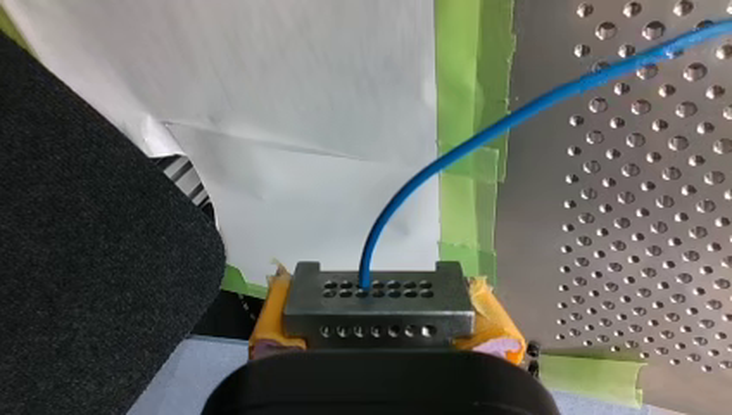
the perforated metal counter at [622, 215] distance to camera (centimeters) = 31.2
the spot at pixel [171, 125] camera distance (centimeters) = 47.3
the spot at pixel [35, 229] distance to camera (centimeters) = 42.1
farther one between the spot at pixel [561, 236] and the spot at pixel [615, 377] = spot at pixel [615, 377]
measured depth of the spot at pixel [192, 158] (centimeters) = 49.6
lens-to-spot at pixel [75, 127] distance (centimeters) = 45.9
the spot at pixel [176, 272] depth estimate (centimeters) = 51.2
